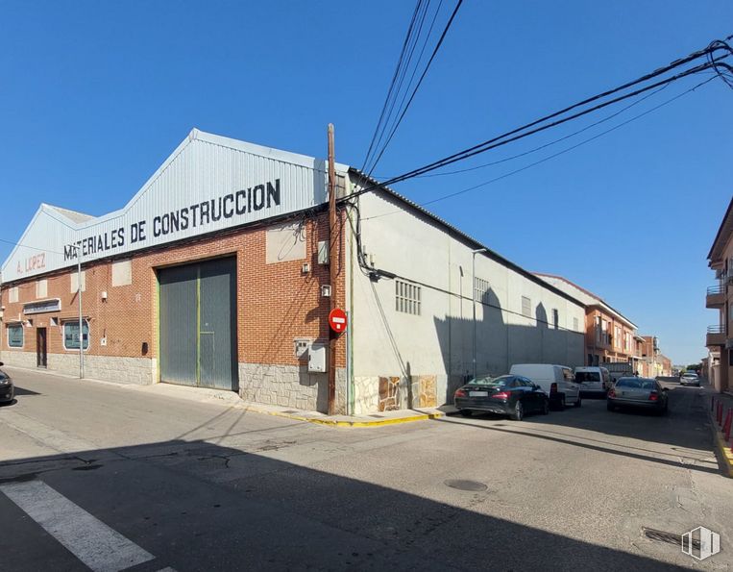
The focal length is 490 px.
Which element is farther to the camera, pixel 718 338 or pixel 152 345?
pixel 718 338

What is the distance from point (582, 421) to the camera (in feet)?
50.2

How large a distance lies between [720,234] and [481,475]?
107ft

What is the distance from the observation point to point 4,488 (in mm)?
6016

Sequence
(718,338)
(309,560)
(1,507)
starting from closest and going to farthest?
(309,560), (1,507), (718,338)

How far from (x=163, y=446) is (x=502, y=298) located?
23319 millimetres

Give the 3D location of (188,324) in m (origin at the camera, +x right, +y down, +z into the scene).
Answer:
(-7.10, 1.54, 19.67)

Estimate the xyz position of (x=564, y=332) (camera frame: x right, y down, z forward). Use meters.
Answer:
(18.26, 4.25, 45.44)

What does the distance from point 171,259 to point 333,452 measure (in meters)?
14.0

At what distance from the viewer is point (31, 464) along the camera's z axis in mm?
7277

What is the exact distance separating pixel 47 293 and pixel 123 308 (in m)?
10.1

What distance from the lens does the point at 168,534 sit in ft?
15.5

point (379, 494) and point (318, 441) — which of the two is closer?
point (379, 494)

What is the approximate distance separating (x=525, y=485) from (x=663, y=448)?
226 inches

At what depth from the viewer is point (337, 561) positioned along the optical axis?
4.18m

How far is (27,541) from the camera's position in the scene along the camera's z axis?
175 inches

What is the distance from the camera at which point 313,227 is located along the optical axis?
15.4 meters

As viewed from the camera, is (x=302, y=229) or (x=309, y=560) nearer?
(x=309, y=560)

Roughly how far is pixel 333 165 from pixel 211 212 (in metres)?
6.33

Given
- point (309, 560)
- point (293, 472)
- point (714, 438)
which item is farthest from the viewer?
point (714, 438)

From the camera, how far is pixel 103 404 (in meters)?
14.4

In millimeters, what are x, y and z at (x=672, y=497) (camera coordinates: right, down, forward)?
(4191, 2890, 6734)

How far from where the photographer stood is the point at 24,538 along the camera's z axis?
4.51m
